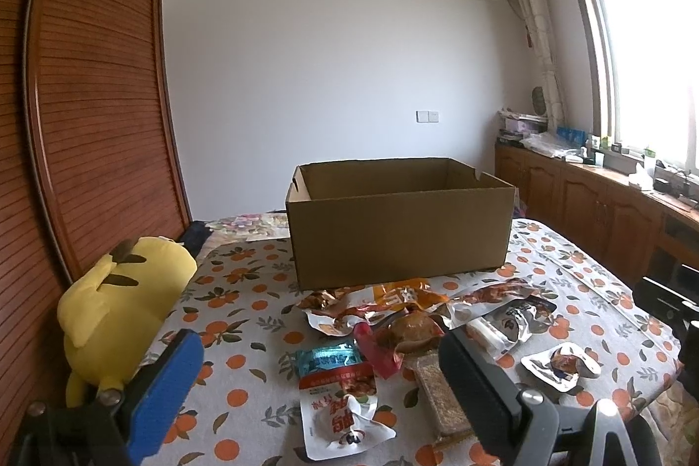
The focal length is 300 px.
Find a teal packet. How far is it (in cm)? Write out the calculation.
Pixel: (312, 360)
Edge pixels: (296, 364), (358, 349)
Span in pixels = sqrt((358 - 296)**2 + (364 - 349)**2) = 64 px
Physical span ~ 6.1 cm
Depth = focal length * physical span / span in pixels = 300 * 6.1 / 64 = 28.6 cm
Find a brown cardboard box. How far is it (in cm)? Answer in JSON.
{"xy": [380, 220], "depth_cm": 35.6}
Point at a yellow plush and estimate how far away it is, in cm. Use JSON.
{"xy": [111, 314], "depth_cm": 46.3}
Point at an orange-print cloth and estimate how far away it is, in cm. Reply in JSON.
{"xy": [232, 459], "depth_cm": 18.4}
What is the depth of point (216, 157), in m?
2.08
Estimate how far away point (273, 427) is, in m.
0.21
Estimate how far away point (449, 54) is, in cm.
174.8
